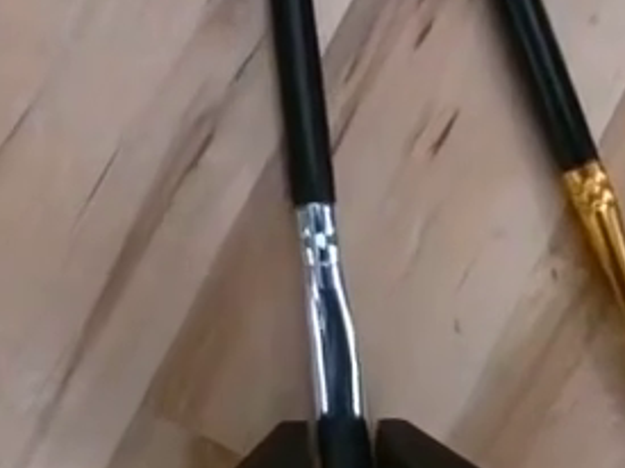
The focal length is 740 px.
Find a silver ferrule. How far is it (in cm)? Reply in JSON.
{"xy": [330, 323], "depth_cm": 10.0}
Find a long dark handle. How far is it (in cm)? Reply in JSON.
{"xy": [537, 46], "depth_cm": 10.1}
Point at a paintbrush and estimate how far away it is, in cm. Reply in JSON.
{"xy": [564, 126], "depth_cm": 10.3}
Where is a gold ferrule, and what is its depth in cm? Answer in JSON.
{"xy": [589, 182], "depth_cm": 10.3}
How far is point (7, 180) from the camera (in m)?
0.098
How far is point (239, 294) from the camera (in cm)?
10.3
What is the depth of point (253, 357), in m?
0.104
